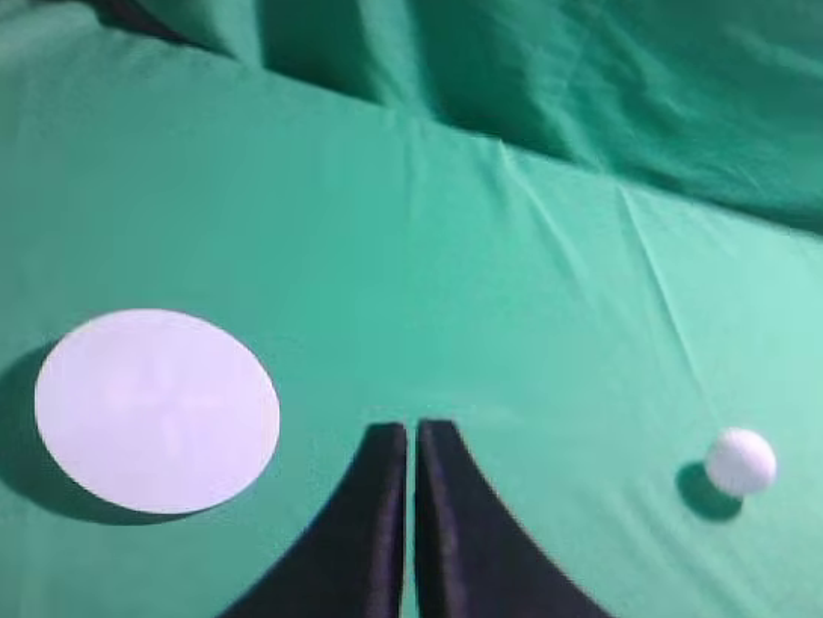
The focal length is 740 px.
How far does the camera sit from the round white plate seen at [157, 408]?
36.7 cm.
How far should you strafe to line up with the ball?
Right by 19.1 cm.
Sideways adjustment for the round white plate?
Left by 12.5 cm.
